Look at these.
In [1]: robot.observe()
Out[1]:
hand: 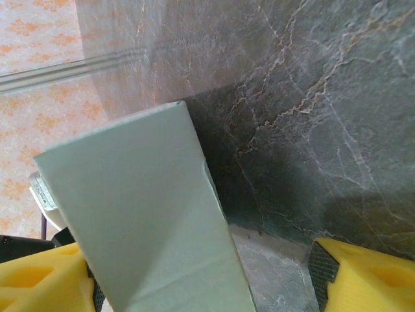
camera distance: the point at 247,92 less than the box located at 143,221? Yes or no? no
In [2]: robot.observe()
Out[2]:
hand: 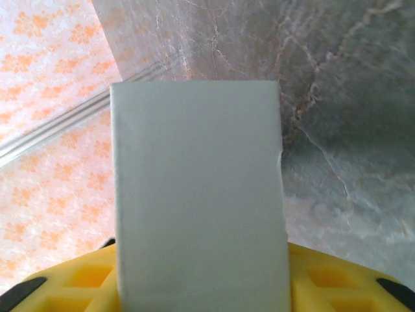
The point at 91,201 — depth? 72 centimetres
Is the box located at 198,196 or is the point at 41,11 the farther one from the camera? the point at 41,11
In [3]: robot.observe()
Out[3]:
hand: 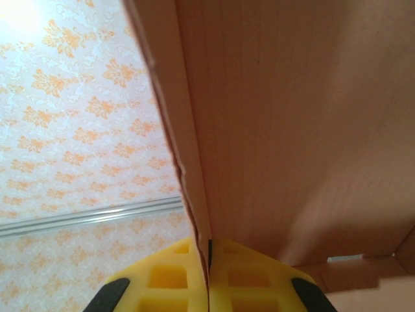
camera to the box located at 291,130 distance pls 8 centimetres
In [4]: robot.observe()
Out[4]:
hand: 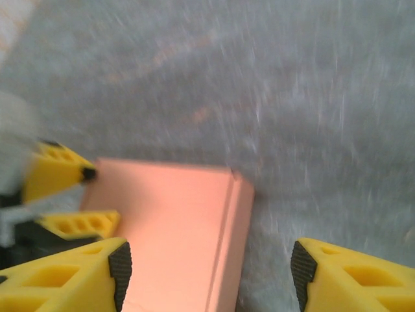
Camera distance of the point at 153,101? 30 centimetres
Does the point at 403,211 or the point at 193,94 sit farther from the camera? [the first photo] the point at 193,94
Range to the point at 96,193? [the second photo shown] 73 centimetres
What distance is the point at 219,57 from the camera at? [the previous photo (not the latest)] 6 centimetres
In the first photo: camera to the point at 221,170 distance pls 17 centimetres
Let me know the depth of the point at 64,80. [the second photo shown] 57 centimetres
